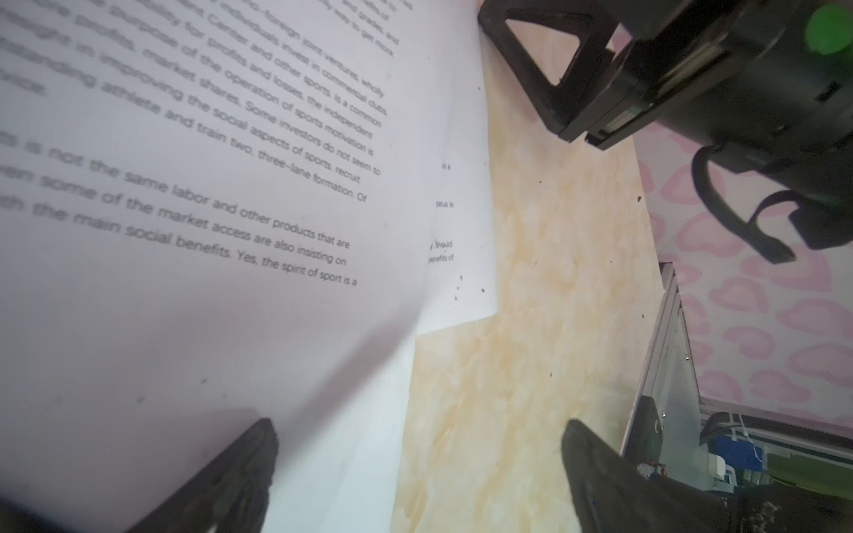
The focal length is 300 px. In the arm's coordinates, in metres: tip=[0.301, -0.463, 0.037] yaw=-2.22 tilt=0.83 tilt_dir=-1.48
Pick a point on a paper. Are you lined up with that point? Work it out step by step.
Paper: at (226, 152)
Going straight down, the gripper lands at: (359, 404)
Error right in the image ~ -0.048 m
Error up in the image ~ 0.084 m
Image right, in the arm's axes = (cos(yaw), sin(yaw)) = (cos(-2.22), sin(-2.22)) = (-0.605, -0.797)
Image up, in the arm's axes = (-sin(yaw), cos(yaw)) = (0.797, -0.605)
Move = error right * image right + error up * image up = -0.048 * (-0.605, -0.797) + 0.084 * (0.797, -0.605) = (0.096, -0.013) m
Target = tip + move = (0.301, -0.463) + (0.096, -0.013) = (0.397, -0.476) m
Distance to move = sqrt(0.096**2 + (-0.013)**2) = 0.097 m
Lined up (within 0.02 m)? 0.097 >= 0.02, so no
